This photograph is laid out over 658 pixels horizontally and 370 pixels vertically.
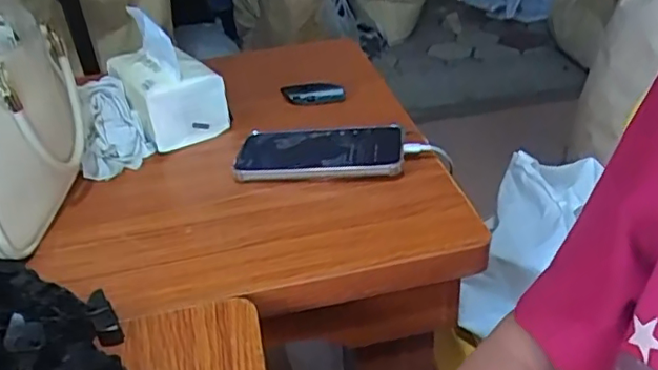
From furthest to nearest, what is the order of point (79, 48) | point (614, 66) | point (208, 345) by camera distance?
point (79, 48) → point (614, 66) → point (208, 345)

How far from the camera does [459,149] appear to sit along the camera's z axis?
5.795ft

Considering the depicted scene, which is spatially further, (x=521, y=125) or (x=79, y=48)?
(x=521, y=125)

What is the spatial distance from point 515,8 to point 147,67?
5.942ft

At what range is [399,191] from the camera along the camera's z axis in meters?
0.56

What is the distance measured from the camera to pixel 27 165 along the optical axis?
503 millimetres

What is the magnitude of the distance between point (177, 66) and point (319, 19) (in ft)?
3.88

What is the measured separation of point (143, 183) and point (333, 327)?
0.24m

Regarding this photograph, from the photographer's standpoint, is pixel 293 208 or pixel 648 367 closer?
pixel 648 367

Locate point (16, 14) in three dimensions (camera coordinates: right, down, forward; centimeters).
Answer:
(-29.7, -16.2, 57.2)

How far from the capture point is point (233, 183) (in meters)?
0.58

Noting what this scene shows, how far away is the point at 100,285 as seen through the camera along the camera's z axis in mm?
488

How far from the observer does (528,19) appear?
7.233 ft

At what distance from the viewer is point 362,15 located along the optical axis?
203.6cm

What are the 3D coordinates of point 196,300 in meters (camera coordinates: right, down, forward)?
(-0.102, 0.089, 0.464)

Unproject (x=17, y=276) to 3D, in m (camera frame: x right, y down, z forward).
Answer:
(-0.247, 0.073, 0.477)

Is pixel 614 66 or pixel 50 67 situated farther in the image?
pixel 614 66

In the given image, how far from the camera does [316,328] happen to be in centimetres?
52.2

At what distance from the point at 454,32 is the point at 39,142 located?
2034 mm

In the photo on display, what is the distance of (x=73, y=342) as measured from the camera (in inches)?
16.28

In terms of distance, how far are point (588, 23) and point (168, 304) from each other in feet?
5.70

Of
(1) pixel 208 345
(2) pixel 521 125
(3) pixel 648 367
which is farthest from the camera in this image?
(2) pixel 521 125
